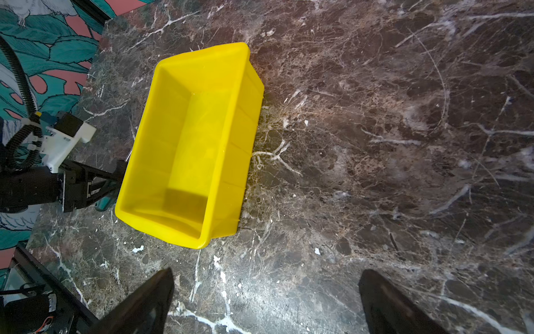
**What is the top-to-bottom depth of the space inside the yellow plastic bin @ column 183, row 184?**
3 inches.

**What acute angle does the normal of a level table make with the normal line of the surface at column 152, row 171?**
90 degrees.

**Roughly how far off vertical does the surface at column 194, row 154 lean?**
85 degrees.

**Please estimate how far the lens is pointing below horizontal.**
62 degrees.

